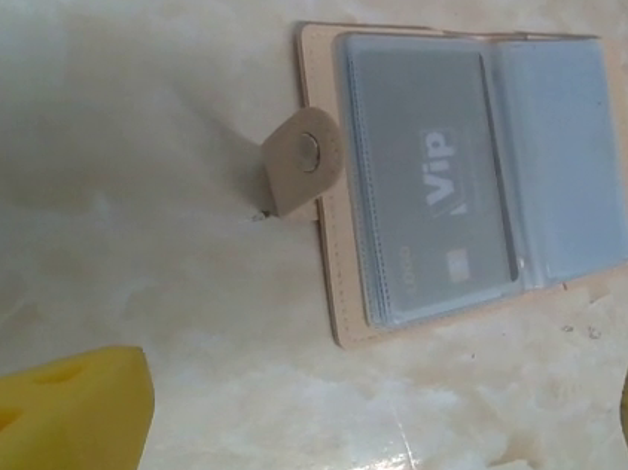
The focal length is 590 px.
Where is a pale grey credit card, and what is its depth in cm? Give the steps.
Location: (438, 258)
Edges: (403, 35), (445, 313)
Apparent span = sqrt((445 - 403)**2 + (313 - 35)**2) = 281 px
Actual span ~ 9.5 cm
Distance = focal length * actual span / apparent span = 590 * 9.5 / 281 = 19.9 cm
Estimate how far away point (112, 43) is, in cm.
15.9
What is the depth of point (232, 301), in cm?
16.6
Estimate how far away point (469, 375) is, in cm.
20.6
